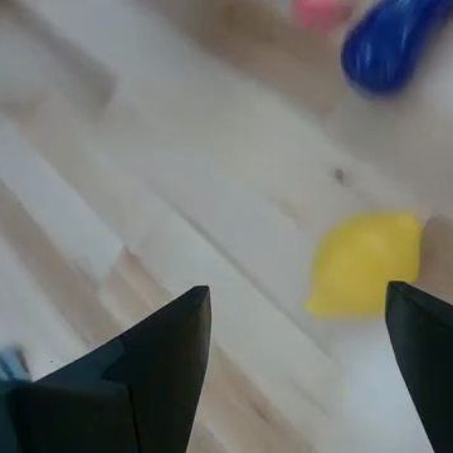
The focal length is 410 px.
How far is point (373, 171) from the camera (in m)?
0.208
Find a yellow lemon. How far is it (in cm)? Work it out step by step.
Position in the image: (368, 253)
Edge pixels: (313, 264), (419, 264)
Apparent span = 419 - 313 = 106 px
Real span ≈ 4.6 cm
Distance from the camera = focal length × real span / apparent span = 410 × 4.6 / 106 = 17.8 cm
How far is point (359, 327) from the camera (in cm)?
20.8
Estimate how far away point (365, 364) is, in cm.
20.6
